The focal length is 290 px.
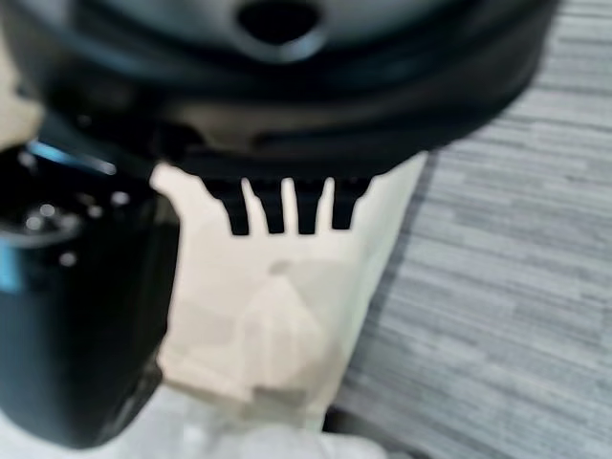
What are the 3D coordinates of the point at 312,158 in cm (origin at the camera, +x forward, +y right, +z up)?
(6.8, 0.2, 1.9)

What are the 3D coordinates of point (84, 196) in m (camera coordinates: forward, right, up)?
(0.066, -0.050, 0.010)

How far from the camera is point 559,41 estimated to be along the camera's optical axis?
748 millimetres

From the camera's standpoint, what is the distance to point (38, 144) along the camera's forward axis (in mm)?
66

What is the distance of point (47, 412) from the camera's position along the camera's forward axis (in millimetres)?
80

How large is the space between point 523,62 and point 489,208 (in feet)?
2.218

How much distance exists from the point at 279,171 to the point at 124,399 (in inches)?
3.59

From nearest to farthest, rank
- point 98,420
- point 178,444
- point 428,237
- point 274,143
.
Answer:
point 274,143 → point 98,420 → point 178,444 → point 428,237

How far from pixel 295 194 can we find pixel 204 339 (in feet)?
0.614

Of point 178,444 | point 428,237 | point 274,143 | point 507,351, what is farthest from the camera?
point 428,237

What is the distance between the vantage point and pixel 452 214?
2.095 feet

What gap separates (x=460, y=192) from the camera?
655mm

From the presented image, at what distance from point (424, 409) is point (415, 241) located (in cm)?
32.3

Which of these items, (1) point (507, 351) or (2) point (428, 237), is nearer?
(1) point (507, 351)

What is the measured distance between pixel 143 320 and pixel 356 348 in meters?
0.542

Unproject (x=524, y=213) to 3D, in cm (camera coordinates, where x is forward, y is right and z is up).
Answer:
(60.1, 46.0, 5.6)

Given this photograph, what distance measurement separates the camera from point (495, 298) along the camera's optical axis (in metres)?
0.546

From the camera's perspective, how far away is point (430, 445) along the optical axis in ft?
1.566

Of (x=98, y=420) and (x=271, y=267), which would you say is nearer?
(x=98, y=420)

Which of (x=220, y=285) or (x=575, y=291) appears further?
(x=575, y=291)

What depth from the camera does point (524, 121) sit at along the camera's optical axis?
68.4cm

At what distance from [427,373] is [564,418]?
20.6 cm

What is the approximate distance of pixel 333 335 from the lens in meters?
0.288
